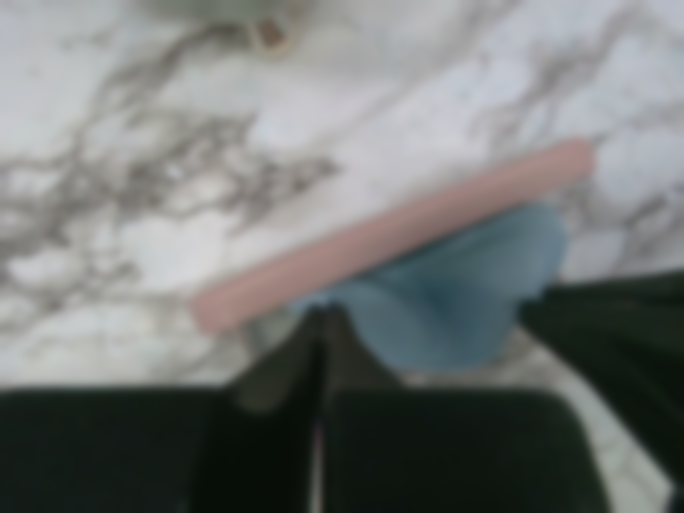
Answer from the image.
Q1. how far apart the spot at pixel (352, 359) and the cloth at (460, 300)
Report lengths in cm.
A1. 7.5

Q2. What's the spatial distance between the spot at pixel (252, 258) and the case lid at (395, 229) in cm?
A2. 10.5

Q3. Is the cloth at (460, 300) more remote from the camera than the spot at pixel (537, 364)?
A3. Nope

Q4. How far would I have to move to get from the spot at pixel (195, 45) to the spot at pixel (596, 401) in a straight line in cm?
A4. 29.7

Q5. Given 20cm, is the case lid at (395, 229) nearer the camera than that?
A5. Yep

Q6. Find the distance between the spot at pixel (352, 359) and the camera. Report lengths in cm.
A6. 9.3

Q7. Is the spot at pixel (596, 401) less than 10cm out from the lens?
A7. Nope

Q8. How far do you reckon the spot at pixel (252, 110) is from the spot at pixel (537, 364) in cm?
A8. 20.9

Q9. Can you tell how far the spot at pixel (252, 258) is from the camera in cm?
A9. 22.4

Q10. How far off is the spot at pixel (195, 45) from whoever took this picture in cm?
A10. 23.1

